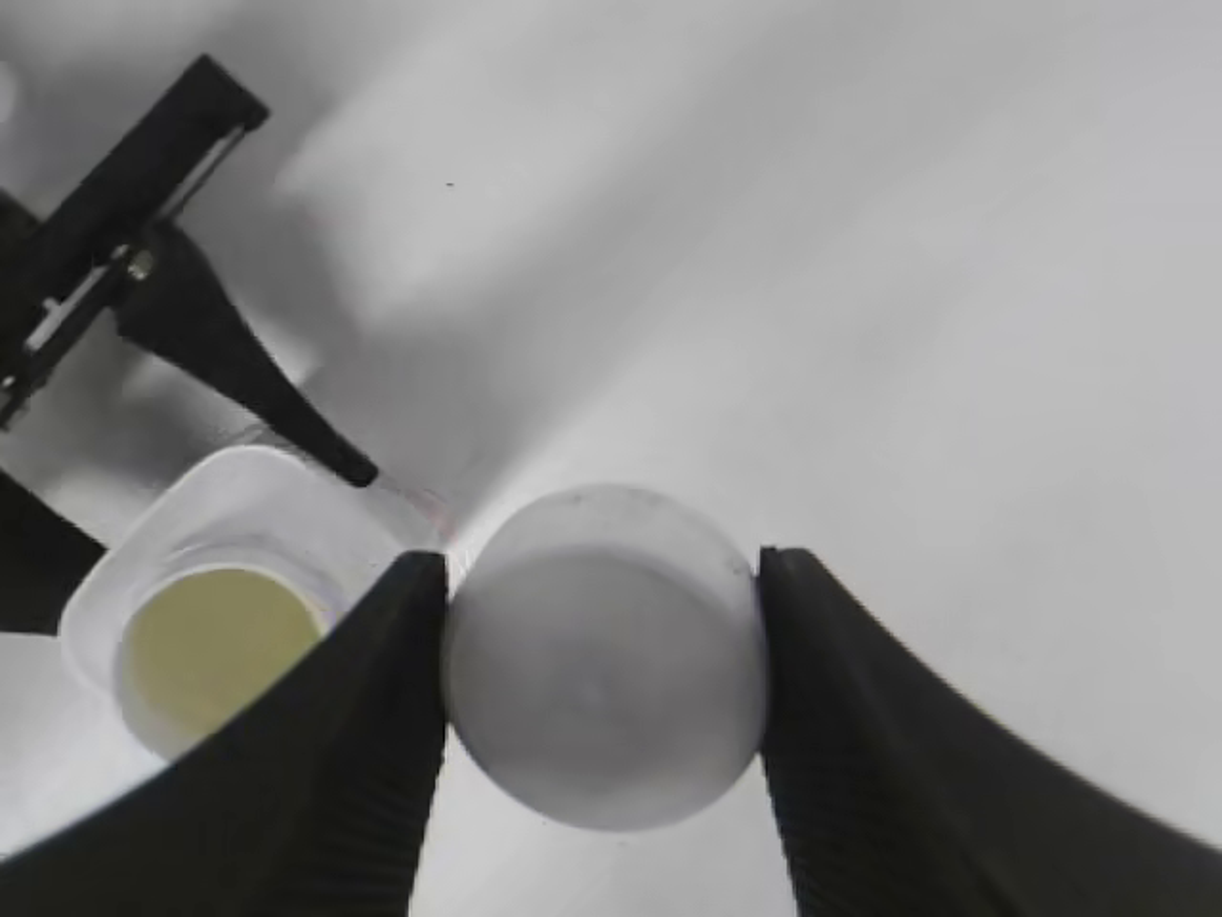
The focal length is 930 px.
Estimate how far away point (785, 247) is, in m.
0.27
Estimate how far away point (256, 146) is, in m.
0.26
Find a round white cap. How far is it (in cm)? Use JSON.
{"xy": [606, 656], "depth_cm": 10.8}
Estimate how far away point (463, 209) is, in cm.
26.4
